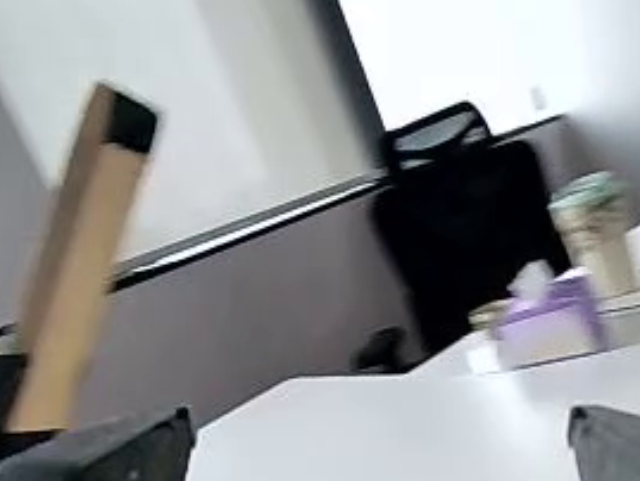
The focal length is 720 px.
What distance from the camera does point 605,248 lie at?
868 millimetres

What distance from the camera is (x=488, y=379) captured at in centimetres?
74.9

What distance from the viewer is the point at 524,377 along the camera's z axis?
2.332ft

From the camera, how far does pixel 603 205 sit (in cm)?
86.8
